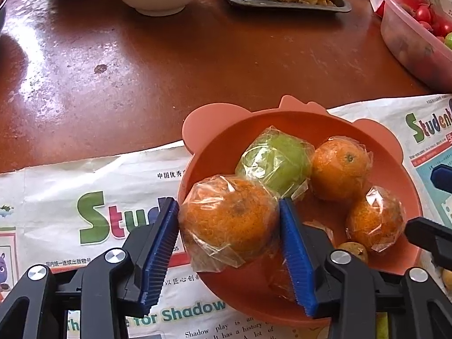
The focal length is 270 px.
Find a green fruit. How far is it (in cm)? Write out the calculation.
Pixel: (277, 158)
Opposite edges: (249, 146), (308, 177)
Size in pixels = √((308 − 249)² + (177 − 146)²) = 67 px
Real size ≈ 3.6 cm
Depth = focal length × real size / size in pixels = 270 × 3.6 / 67 = 14.5 cm
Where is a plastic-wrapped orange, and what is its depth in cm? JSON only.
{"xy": [341, 164], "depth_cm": 14.4}
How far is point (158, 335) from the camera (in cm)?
11.1
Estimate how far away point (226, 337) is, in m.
0.115
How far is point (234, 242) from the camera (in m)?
0.094
